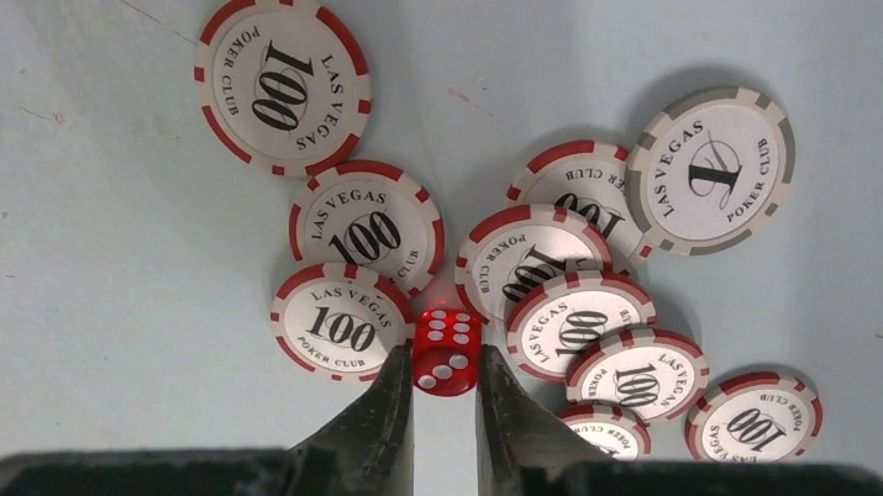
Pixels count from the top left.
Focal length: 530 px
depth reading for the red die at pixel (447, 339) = 14 centimeters.
